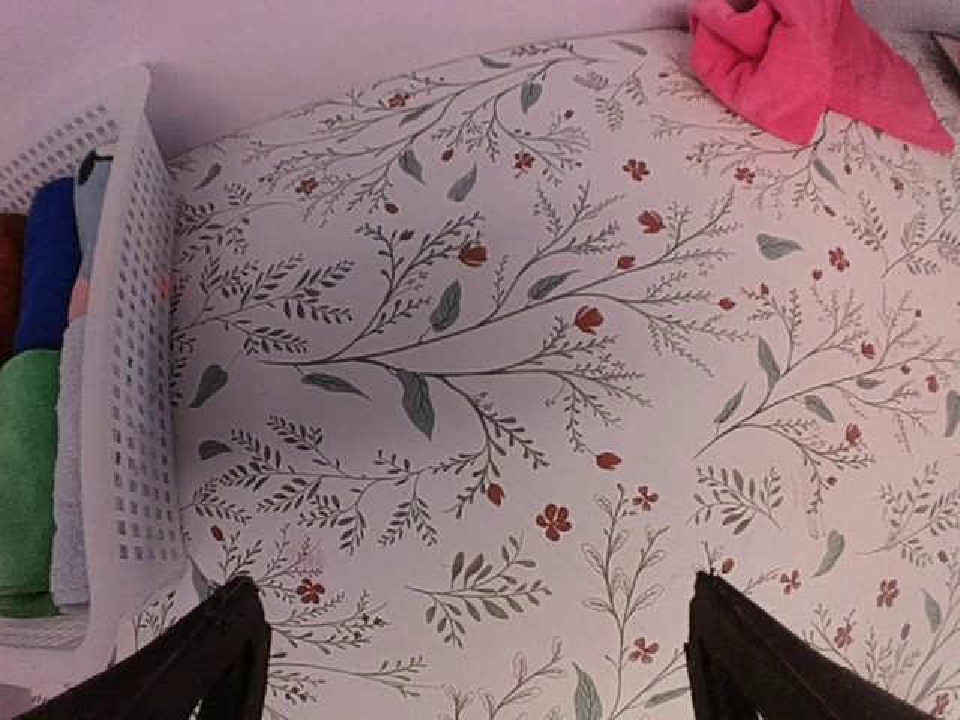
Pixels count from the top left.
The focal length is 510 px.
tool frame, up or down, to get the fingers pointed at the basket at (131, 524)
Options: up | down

down

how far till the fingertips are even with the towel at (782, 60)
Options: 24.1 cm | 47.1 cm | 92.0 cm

24.1 cm

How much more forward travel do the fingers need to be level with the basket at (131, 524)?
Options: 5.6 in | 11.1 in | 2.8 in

2.8 in

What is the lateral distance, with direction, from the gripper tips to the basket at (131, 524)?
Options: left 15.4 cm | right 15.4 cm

left 15.4 cm

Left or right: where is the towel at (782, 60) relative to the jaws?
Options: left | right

right

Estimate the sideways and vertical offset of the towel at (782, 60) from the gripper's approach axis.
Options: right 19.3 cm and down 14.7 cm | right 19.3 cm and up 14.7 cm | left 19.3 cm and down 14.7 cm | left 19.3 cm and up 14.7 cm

right 19.3 cm and up 14.7 cm

